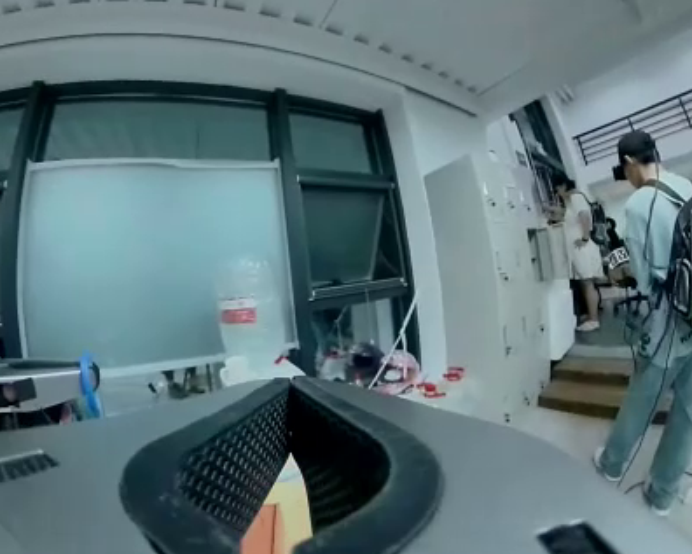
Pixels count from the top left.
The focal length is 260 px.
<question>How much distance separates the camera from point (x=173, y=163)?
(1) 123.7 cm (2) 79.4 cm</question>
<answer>(1)</answer>
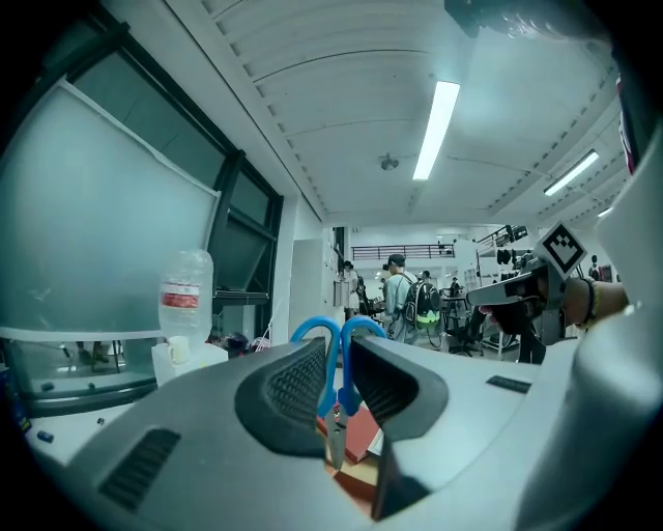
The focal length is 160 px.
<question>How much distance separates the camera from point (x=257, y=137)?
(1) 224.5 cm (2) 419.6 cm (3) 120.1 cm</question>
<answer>(3)</answer>
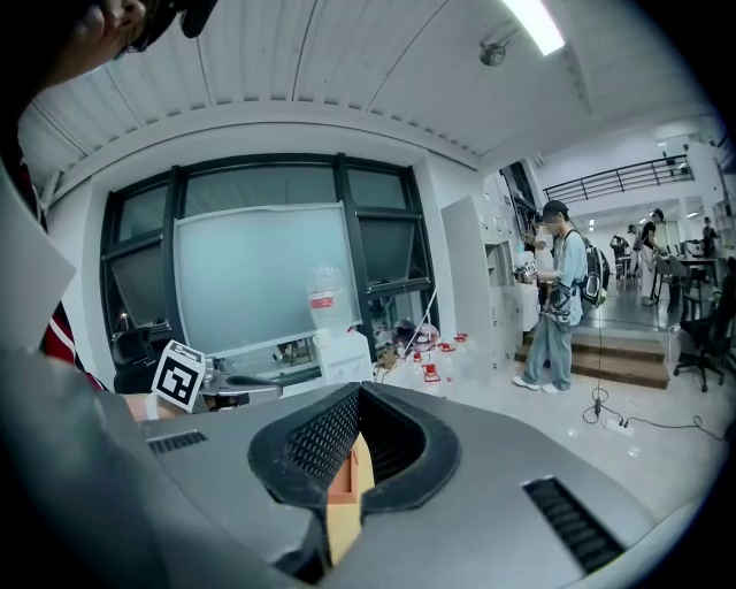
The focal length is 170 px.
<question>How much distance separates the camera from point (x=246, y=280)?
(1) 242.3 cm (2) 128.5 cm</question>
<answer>(2)</answer>
